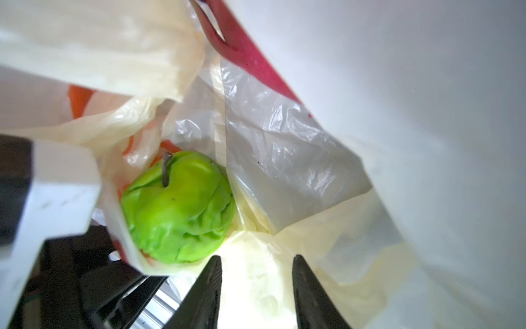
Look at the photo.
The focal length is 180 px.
* **side offset from the jaws to the green fruit:** left: 50 millimeters
* **the green fruit along-axis offset from the jaw tips:** 26 millimeters
